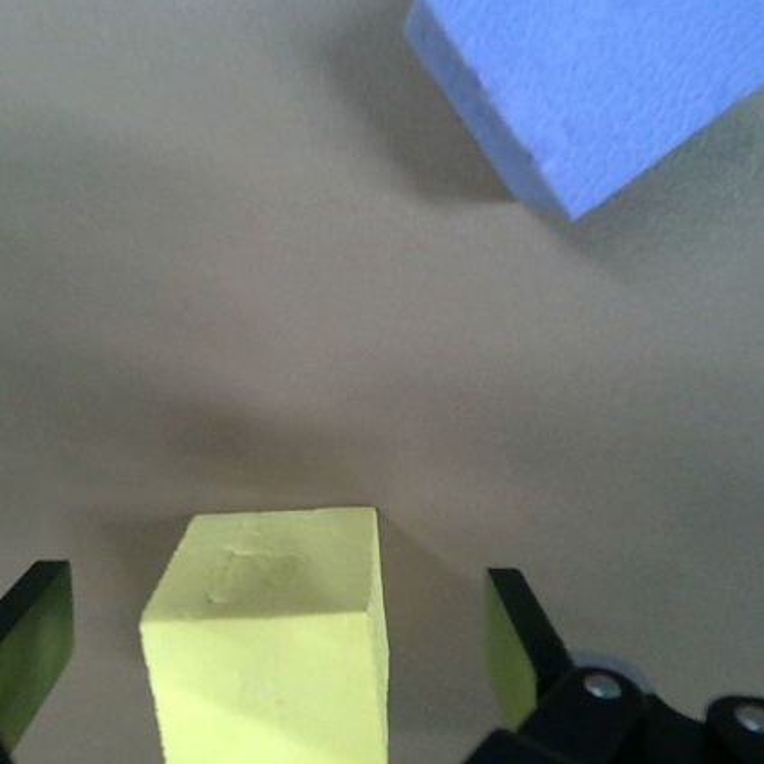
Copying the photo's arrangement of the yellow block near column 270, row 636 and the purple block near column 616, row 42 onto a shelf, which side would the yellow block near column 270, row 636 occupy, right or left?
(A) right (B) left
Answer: B
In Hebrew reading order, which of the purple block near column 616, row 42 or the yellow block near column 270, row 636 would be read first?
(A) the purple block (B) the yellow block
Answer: A
